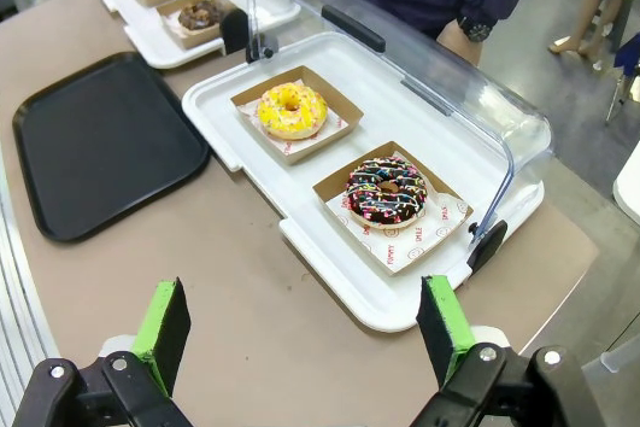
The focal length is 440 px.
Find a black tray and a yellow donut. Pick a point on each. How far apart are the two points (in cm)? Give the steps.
Black tray: at (106, 138), depth ~ 58.7 cm
Yellow donut: at (291, 110), depth ~ 59.5 cm
Offset in the image plane ~ 27.9 cm
Depth offset = 59.5 - 58.7 = 0.8 cm
Straight-line distance = sqrt(offset in the image plane**2 + depth offset**2) = sqrt(27.9**2 + 0.8**2) = 27.9 cm
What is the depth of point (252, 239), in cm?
48.6
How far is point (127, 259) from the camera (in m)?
0.46
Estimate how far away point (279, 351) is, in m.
0.40
